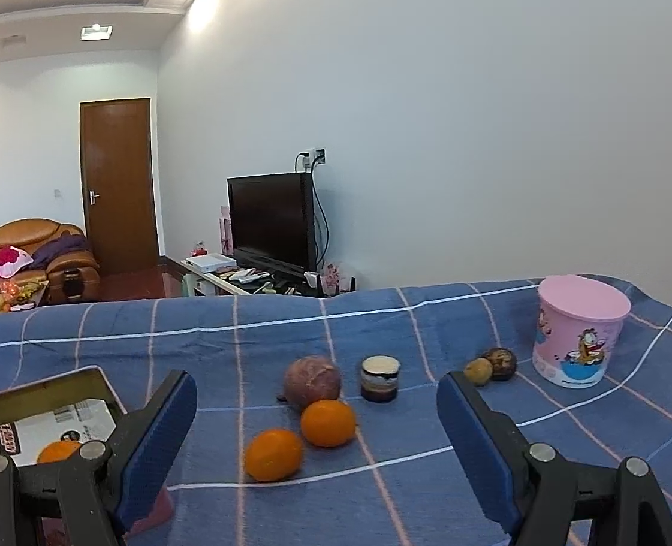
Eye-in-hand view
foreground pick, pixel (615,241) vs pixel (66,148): pixel (615,241)
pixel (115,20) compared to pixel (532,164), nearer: pixel (532,164)
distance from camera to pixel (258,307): 38 cm
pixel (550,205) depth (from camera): 95 cm
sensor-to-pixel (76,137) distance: 318 cm
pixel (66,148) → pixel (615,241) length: 460 cm
